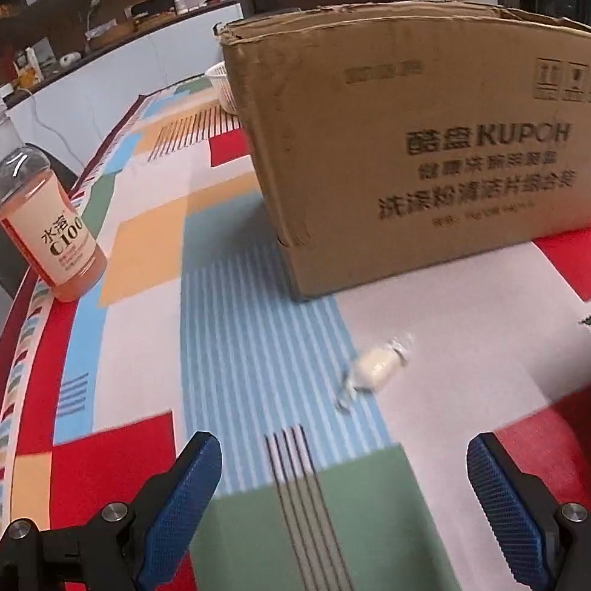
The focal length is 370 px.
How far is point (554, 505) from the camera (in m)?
0.075
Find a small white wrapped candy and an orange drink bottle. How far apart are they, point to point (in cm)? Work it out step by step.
Small white wrapped candy: at (376, 367), depth ≈ 18.4 cm
Orange drink bottle: at (40, 218), depth ≈ 20.9 cm
Difference in the image plane ≈ 27.6 cm
Depth difference = 20.9 - 18.4 = 2.5 cm
Straight-line distance = sqrt(difference in the image plane^2 + depth difference^2) = sqrt(27.6^2 + 2.5^2) = 27.7 cm
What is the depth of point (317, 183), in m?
0.161
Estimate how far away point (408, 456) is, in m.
0.164
